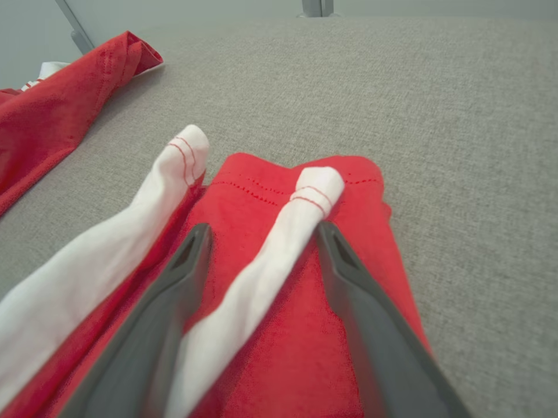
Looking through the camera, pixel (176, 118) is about 20.1 cm away.
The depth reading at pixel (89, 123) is 21.4 cm.
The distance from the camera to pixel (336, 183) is 11.0 cm.
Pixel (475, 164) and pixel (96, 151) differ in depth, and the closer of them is pixel (475, 164).
